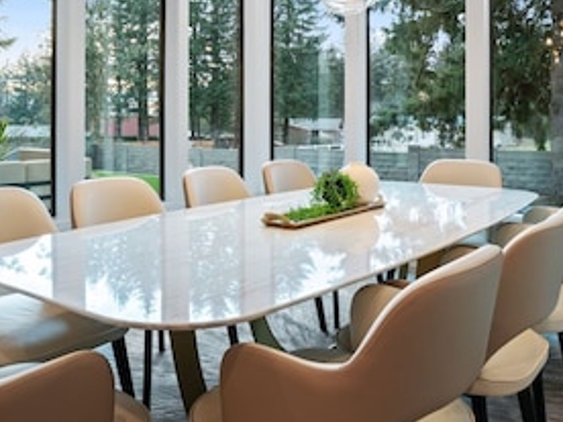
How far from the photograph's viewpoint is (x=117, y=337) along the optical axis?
2053mm

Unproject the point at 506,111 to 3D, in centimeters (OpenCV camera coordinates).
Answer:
(156, -71, 424)

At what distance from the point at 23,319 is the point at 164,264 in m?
0.64

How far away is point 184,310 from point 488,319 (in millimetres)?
632

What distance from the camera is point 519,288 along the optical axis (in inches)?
62.2

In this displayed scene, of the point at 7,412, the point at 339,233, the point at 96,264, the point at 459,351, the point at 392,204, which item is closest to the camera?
the point at 7,412

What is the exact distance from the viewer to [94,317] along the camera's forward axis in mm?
1274

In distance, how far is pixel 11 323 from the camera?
198 cm

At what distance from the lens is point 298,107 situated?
17.4ft

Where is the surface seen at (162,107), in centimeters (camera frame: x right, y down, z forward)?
(-93, -82, 463)

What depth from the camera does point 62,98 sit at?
149 inches

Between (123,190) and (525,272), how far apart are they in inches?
66.6

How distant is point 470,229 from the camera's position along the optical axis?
7.14 ft

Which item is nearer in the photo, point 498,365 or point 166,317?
point 166,317

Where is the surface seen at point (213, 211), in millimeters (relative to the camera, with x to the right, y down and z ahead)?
(-296, -9, 2617)

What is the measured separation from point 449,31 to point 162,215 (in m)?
2.89

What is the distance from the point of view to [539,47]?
4.07m

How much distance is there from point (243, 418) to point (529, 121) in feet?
11.7

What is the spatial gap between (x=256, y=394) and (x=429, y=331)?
0.35m

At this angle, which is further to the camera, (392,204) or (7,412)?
(392,204)

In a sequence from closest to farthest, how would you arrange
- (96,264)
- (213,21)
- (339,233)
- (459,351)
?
(459,351)
(96,264)
(339,233)
(213,21)

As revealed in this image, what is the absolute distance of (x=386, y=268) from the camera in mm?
1650

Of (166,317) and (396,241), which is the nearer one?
(166,317)
